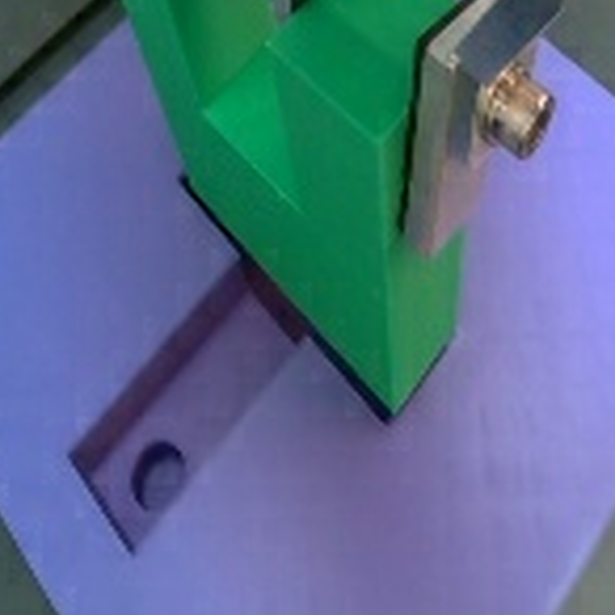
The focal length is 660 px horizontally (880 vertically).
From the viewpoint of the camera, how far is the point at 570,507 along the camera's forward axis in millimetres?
193

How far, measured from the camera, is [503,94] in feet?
0.358

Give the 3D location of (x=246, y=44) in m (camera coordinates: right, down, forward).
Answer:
(-0.017, -0.057, 0.189)

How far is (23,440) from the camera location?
8.44 inches

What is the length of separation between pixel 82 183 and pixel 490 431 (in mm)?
160

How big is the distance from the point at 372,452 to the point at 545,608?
0.194 ft

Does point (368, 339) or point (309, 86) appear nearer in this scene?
point (309, 86)

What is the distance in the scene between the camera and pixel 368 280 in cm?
15.7

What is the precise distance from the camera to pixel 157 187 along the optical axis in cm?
24.3

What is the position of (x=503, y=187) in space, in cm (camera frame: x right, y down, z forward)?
(7.0, -3.2, 23.2)

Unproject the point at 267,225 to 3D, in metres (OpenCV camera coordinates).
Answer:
(-0.012, -0.018, 0.196)

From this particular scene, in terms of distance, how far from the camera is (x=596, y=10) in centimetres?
32.5

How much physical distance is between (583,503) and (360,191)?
0.362ft

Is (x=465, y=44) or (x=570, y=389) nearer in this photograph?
(x=465, y=44)

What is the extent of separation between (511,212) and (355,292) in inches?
3.43

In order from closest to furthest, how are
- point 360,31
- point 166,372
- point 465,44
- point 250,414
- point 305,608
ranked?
point 465,44 < point 360,31 < point 305,608 < point 250,414 < point 166,372

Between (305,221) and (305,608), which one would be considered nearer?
(305,221)

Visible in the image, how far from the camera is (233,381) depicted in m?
0.238

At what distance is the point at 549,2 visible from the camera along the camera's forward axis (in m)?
0.102

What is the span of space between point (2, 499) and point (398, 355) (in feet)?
0.420

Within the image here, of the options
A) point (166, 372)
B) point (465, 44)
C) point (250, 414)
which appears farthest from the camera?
point (166, 372)

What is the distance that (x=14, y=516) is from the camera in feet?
0.677

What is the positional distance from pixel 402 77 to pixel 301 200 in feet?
0.148
